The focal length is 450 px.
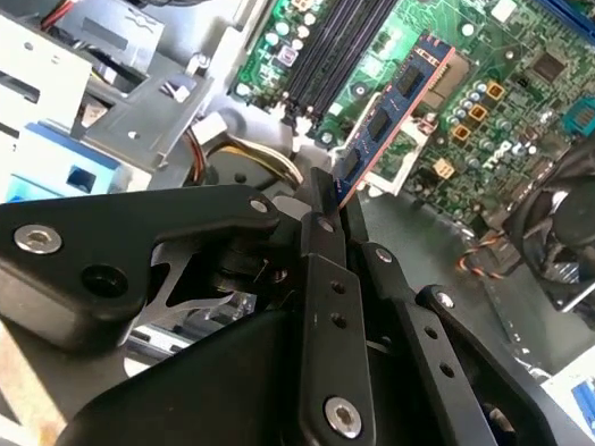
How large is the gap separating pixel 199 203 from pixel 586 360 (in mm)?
245

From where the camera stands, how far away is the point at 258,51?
30.9 cm

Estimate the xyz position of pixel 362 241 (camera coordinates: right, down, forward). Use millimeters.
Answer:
(18, 5, 123)

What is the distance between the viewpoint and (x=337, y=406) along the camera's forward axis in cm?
6.6

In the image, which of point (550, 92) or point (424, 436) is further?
point (550, 92)

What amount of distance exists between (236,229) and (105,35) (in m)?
0.22

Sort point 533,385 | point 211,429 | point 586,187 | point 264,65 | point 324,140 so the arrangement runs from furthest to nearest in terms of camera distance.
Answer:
point 324,140
point 264,65
point 586,187
point 533,385
point 211,429

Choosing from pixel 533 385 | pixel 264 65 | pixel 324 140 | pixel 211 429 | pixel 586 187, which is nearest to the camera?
pixel 211 429

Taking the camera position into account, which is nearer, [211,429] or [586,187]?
[211,429]

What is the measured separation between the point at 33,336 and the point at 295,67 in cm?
27.4

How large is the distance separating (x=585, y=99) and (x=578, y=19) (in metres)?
0.06

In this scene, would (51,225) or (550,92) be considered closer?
(51,225)

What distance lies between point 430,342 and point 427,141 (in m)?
0.28

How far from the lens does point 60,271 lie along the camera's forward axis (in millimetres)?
70

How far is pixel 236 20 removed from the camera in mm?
310

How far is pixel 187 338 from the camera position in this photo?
0.25 metres

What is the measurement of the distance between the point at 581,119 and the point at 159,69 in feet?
0.98

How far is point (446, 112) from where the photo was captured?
0.33 m

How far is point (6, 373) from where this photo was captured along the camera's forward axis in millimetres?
70

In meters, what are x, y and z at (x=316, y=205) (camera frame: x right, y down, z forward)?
(0.005, -0.005, 0.129)

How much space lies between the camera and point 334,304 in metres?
0.09

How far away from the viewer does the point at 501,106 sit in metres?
0.33

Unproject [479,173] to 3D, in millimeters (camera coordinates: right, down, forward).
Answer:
(146, -40, 355)
